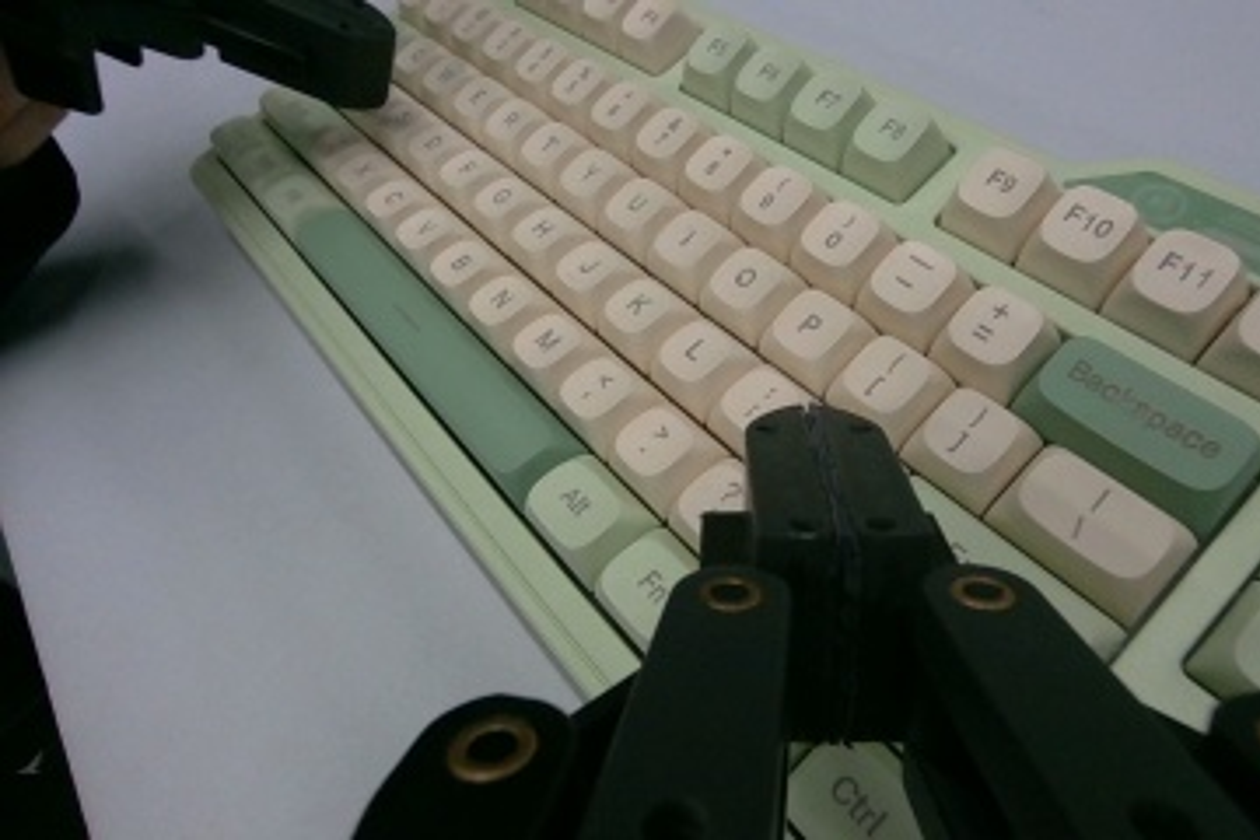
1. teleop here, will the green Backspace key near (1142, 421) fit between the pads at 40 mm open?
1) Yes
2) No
1) Yes
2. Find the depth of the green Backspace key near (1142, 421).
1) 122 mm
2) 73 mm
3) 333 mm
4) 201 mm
1) 122 mm
